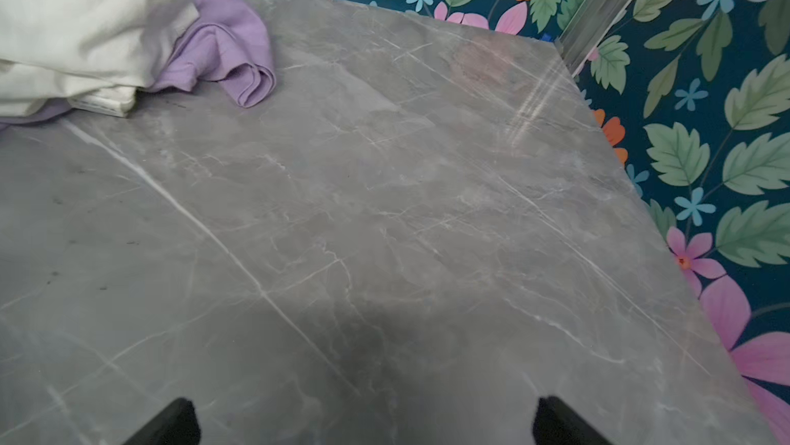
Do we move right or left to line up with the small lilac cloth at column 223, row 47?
left
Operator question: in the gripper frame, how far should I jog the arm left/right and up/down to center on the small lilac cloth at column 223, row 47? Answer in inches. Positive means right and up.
[-3.9, 3.1]
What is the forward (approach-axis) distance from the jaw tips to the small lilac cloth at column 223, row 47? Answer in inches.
8.5
